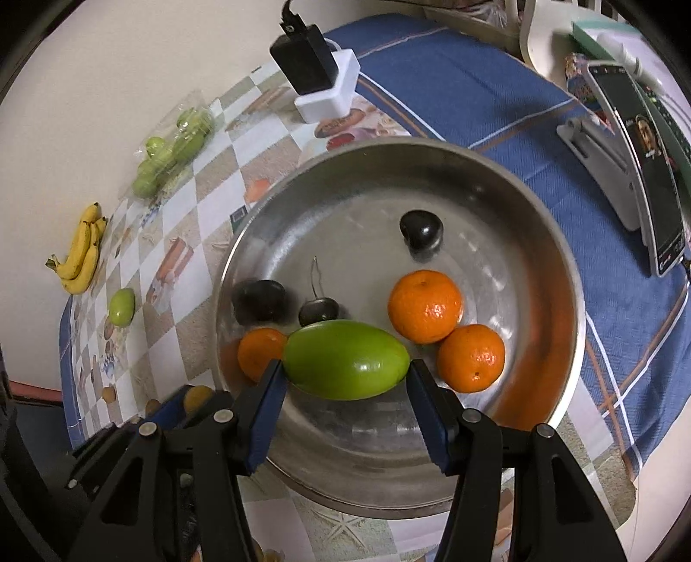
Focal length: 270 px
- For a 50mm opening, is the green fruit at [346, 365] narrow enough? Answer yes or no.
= yes
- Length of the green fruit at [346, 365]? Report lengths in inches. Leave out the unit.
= 2.2
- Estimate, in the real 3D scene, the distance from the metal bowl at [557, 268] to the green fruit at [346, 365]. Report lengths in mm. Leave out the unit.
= 123
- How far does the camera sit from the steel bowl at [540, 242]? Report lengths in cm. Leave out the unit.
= 11.8
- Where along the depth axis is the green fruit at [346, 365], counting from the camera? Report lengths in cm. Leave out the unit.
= 10.2
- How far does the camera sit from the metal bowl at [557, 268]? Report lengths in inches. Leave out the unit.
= 4.3
